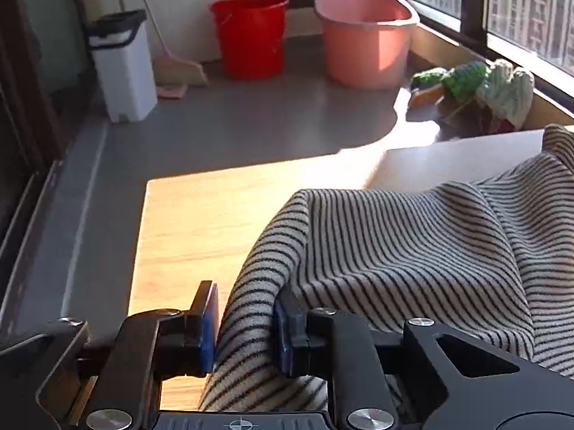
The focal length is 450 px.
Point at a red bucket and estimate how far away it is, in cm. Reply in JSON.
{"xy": [250, 35], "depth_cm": 174.1}
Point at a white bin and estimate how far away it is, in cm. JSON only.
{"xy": [122, 65], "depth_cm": 150.2}
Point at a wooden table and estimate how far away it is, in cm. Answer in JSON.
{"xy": [196, 213], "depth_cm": 27.8}
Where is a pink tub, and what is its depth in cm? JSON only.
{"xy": [365, 41], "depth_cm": 156.0}
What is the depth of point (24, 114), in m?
1.181
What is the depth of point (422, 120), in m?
1.433
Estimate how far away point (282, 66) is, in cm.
190.0
